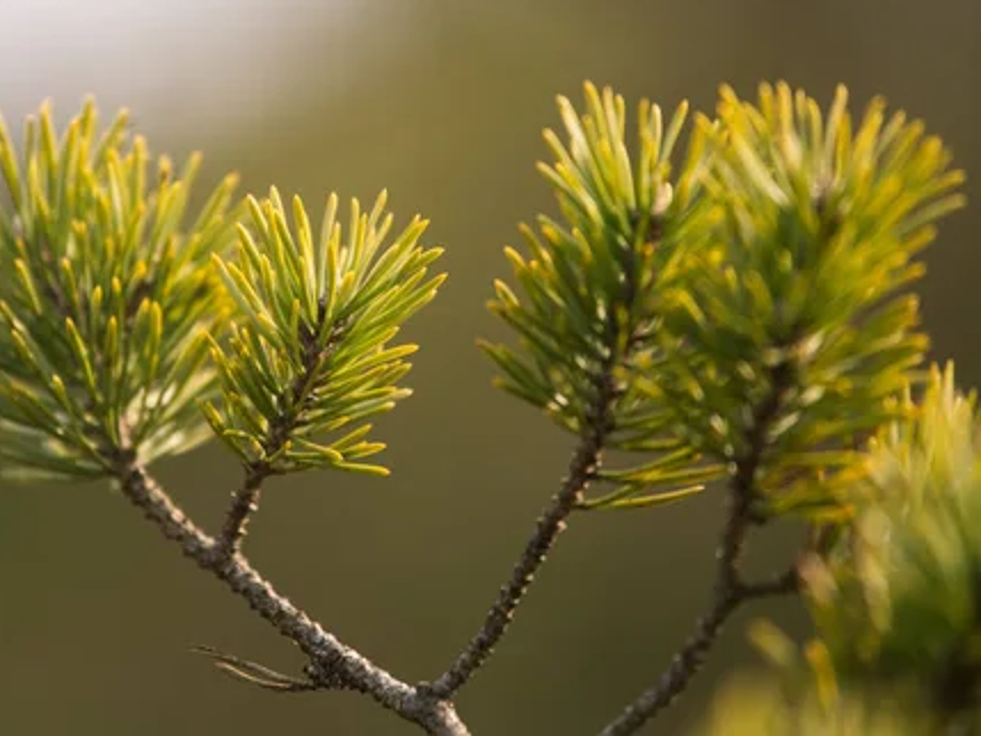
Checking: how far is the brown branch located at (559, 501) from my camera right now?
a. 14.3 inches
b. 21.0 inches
a. 14.3 inches

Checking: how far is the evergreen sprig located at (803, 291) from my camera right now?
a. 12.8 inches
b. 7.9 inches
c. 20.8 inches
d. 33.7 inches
a. 12.8 inches

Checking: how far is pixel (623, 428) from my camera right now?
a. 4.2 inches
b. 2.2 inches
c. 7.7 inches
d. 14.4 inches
d. 14.4 inches

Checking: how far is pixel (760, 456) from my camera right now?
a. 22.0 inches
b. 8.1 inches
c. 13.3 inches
c. 13.3 inches

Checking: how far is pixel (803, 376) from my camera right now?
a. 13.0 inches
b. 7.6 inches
a. 13.0 inches

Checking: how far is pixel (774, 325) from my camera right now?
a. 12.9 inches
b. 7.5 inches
a. 12.9 inches

